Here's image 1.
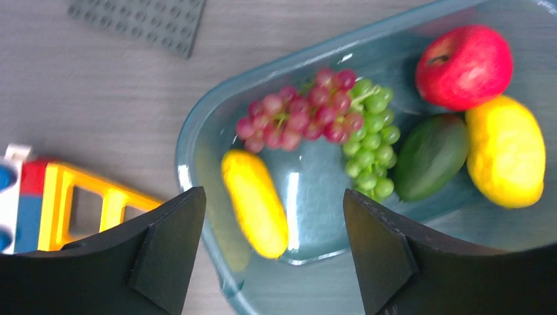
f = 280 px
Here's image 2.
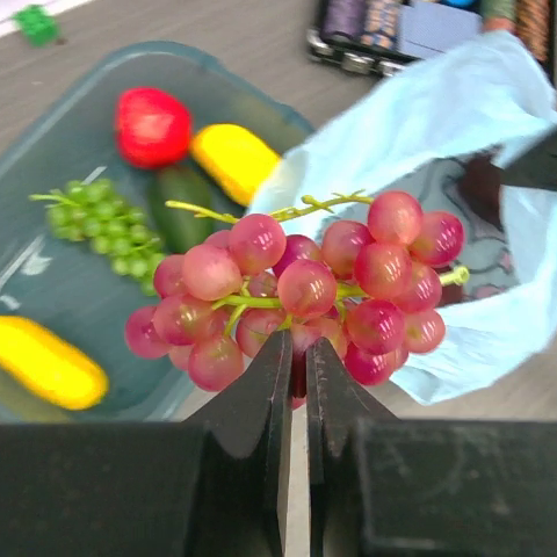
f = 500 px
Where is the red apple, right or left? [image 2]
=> Left.
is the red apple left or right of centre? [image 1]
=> Right.
